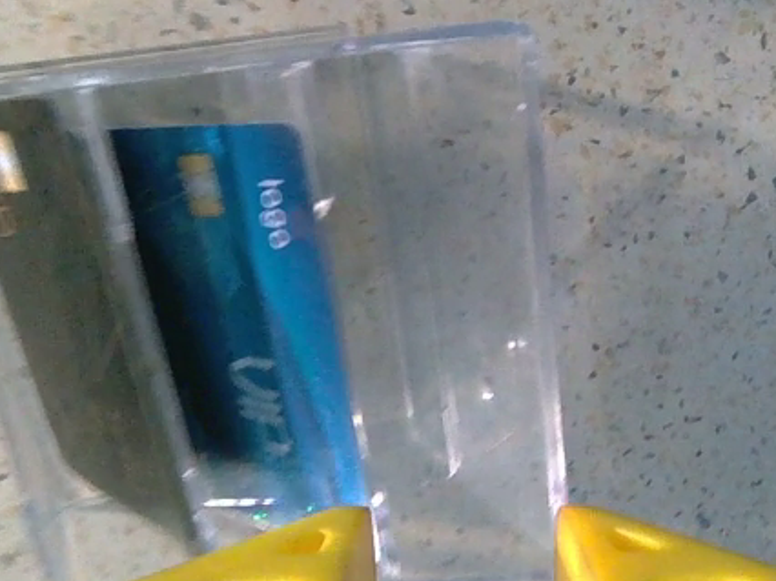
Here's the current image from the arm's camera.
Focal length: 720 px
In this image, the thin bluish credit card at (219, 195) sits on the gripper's left.
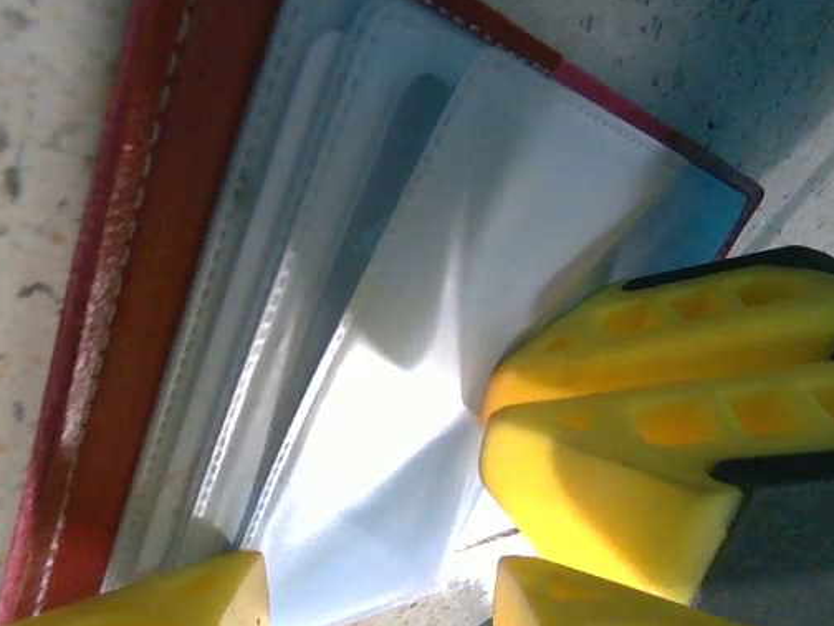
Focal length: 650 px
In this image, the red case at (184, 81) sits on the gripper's left.
